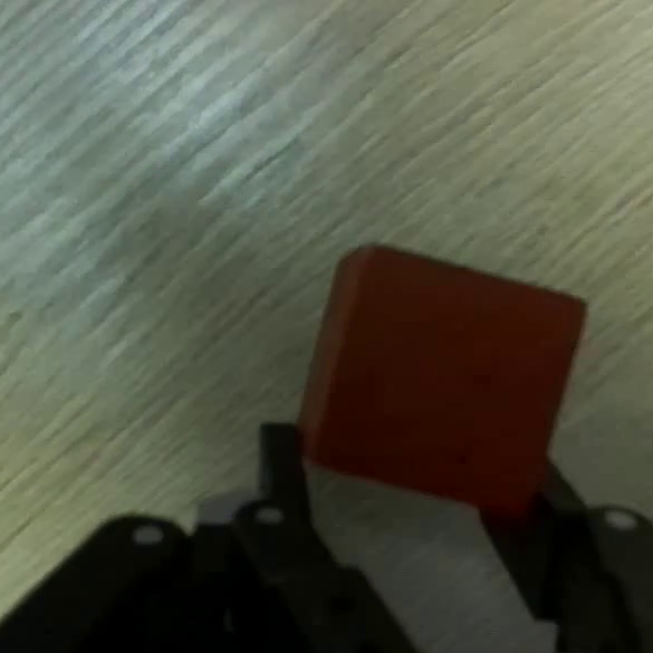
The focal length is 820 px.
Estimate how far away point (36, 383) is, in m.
0.196
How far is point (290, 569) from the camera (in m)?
0.108
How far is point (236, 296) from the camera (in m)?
0.193
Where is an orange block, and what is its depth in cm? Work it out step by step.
Location: (449, 342)
Edges: (409, 488), (467, 269)
Apparent span = sqrt((467 - 409)**2 + (488 - 269)**2) = 227 px
Real span ~ 4.1 cm
Depth = focal length * real span / apparent span = 820 * 4.1 / 227 = 14.8 cm
